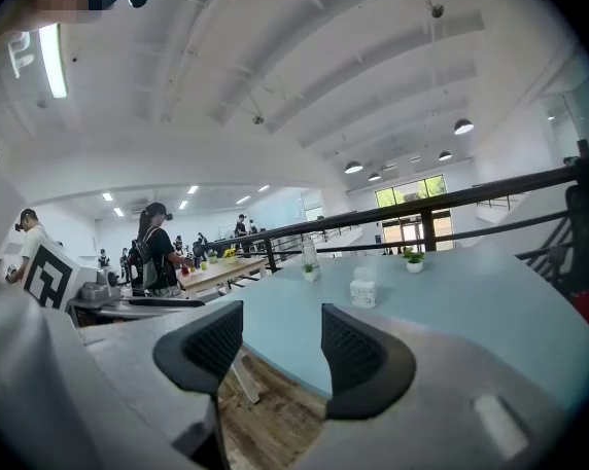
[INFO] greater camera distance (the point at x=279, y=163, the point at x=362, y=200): The point at x=362, y=200.
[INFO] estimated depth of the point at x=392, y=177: 5.43 meters.
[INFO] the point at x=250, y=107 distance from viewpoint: 2.58 meters.
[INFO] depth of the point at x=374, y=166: 5.72 meters.
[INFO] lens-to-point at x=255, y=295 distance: 0.68 meters.
